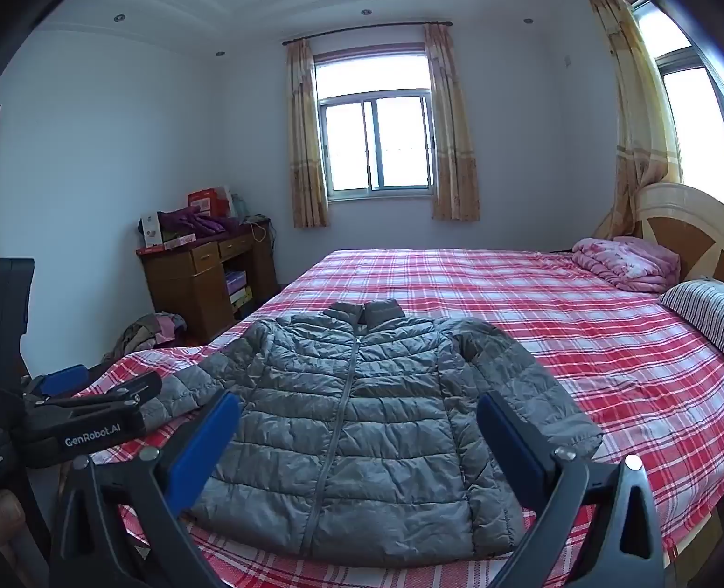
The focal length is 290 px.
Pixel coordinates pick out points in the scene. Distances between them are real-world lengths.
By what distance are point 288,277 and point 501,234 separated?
6.481ft

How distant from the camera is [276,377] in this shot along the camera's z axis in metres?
0.501

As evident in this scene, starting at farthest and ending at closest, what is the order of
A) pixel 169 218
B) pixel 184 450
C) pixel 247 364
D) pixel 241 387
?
pixel 169 218 > pixel 247 364 > pixel 241 387 > pixel 184 450

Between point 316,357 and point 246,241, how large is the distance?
1.878 m

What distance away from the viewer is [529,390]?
0.417 metres

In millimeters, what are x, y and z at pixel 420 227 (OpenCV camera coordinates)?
(486, -557, 2339)

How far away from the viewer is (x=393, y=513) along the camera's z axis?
0.853ft

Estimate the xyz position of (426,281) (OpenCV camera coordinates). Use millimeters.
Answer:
(233, -45, 1031)

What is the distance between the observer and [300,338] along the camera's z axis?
64.1 cm

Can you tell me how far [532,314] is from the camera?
71.0 cm

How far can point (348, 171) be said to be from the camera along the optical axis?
2.370 metres

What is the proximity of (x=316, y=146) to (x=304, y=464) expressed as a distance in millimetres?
2388

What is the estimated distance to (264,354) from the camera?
1.814 ft

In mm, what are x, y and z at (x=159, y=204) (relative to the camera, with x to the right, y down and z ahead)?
(-1577, -736, 1771)

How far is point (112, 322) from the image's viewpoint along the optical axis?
1.365m

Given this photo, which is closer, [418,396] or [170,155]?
[418,396]

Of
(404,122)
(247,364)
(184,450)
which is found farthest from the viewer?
(404,122)

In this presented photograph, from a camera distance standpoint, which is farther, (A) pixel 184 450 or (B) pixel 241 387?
(B) pixel 241 387

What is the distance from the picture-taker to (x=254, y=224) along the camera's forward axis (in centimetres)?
227.2

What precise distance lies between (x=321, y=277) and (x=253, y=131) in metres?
2.036

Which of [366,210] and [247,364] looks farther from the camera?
[366,210]

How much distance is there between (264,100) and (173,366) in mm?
2622

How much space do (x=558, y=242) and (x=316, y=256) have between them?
2209 millimetres
